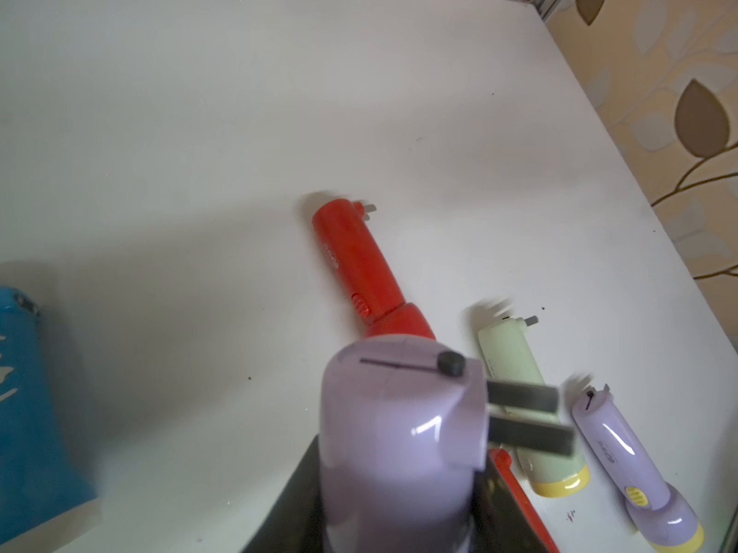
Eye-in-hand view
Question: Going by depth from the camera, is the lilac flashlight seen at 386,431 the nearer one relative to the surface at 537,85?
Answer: yep

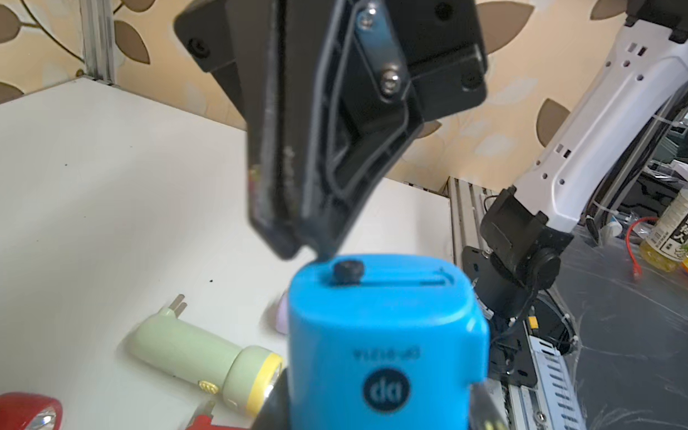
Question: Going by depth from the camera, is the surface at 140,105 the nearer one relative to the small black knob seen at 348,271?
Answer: nope

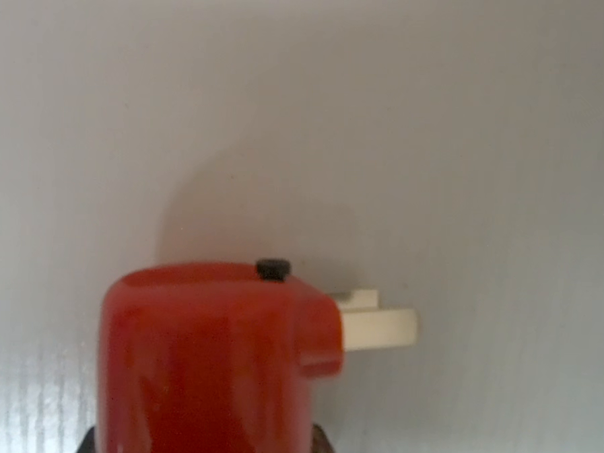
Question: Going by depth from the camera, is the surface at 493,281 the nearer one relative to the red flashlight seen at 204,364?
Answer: nope

